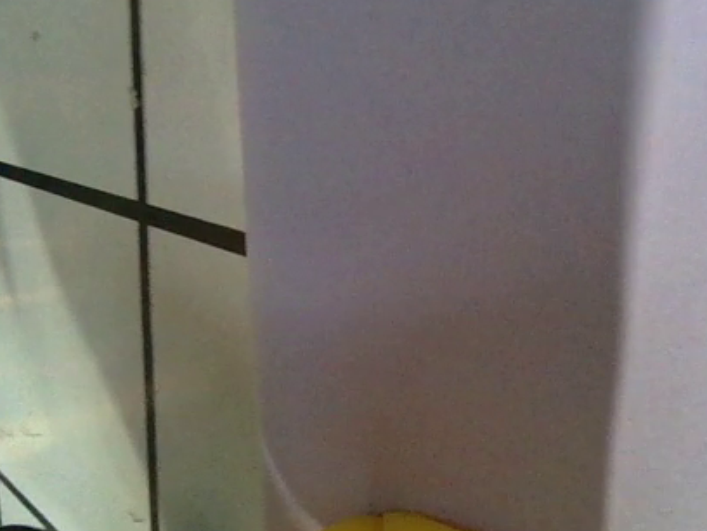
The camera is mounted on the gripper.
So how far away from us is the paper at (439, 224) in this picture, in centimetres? It's 8.0 centimetres away.
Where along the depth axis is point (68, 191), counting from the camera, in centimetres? Point (68, 191) sits about 15.1 centimetres away.
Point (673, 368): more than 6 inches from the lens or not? no
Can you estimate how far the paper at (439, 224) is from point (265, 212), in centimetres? 3.3 centimetres or so.
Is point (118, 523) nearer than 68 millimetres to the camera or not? no
